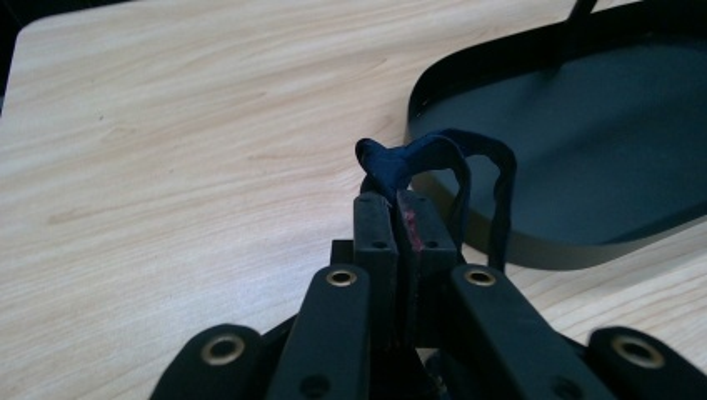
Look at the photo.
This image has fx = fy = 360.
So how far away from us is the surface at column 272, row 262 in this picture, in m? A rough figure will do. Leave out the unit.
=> 0.19
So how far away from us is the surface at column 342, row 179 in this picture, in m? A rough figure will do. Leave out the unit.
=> 0.22
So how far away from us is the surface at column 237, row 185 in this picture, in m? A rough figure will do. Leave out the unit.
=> 0.22
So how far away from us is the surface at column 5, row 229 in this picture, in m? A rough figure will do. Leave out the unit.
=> 0.20
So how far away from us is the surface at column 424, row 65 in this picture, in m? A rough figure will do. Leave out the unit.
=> 0.28
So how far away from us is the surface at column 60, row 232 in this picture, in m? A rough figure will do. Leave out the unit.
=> 0.20
